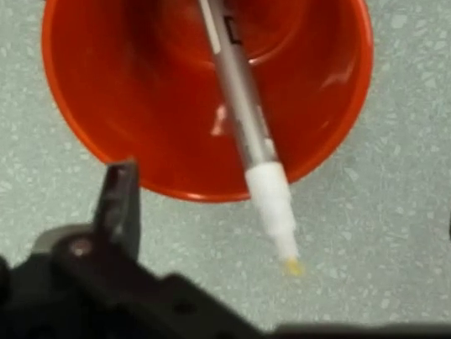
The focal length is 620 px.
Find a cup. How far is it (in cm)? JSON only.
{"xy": [126, 50], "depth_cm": 21.5}
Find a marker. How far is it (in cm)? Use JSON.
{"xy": [264, 172], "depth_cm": 16.5}
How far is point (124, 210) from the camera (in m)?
0.133
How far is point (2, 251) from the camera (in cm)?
31.8
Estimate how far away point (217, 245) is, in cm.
29.2
